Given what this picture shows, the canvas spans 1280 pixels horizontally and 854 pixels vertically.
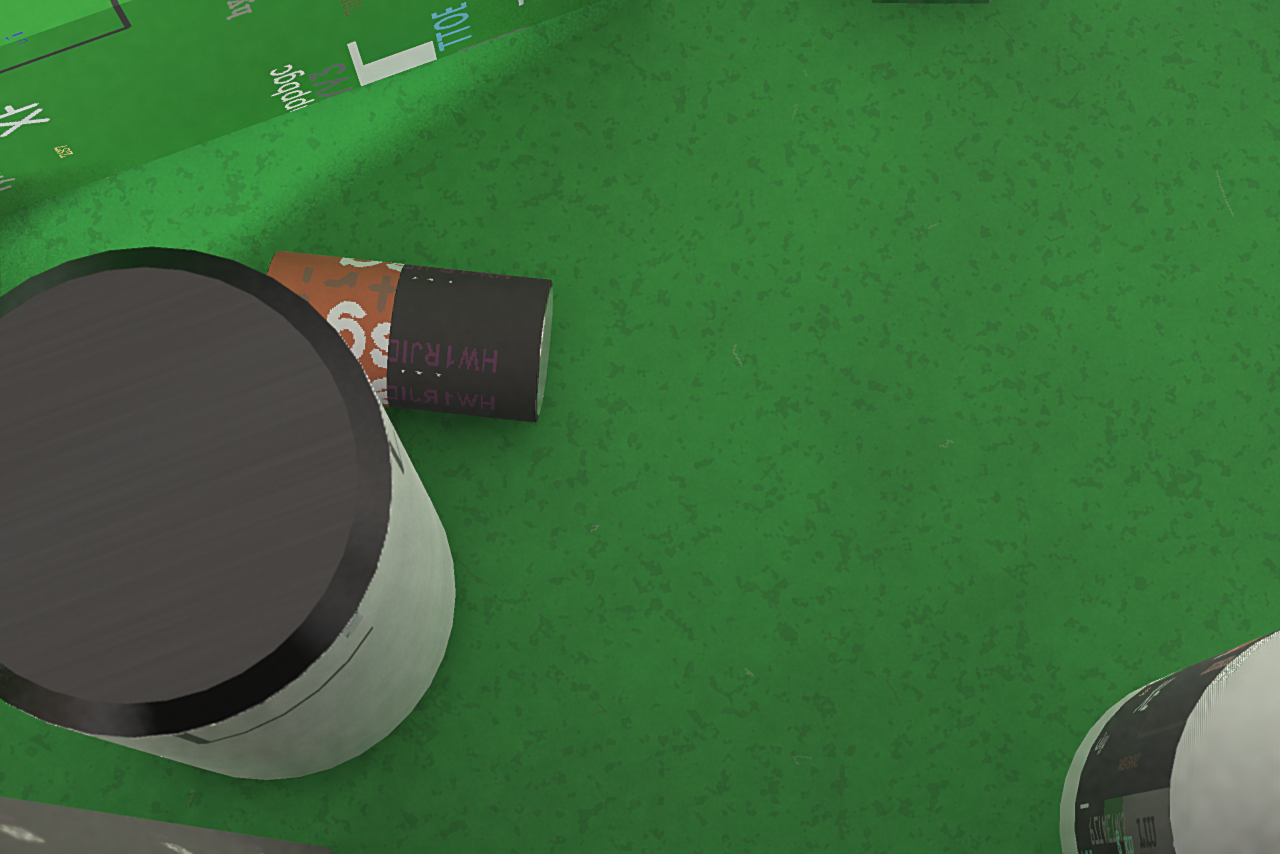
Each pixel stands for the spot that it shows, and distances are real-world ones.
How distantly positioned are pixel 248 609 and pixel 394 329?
0.114 metres

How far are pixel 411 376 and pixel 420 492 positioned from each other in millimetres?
51

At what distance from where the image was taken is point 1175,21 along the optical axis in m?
0.447

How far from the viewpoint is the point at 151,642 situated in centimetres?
30.0

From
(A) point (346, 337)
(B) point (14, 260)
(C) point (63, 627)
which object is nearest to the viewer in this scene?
(C) point (63, 627)

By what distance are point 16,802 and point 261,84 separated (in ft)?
0.786

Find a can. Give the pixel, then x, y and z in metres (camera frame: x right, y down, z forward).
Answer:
(207, 520), at (-0.056, 0.012, 0.304)

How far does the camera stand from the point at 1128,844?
36.0 cm

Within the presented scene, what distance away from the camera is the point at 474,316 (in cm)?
40.8

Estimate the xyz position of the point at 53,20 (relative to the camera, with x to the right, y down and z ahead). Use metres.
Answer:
(-0.093, -0.065, 0.370)

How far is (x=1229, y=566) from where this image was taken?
426 mm

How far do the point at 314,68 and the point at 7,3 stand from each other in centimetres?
6.9

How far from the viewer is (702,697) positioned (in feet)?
1.381

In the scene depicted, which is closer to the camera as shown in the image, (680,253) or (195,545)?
(195,545)

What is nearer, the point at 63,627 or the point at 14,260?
the point at 63,627

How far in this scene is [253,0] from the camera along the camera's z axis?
1.274 feet

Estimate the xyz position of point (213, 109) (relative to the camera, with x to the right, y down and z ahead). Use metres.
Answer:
(-0.078, -0.058, 0.427)

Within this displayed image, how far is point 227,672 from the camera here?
0.300 m
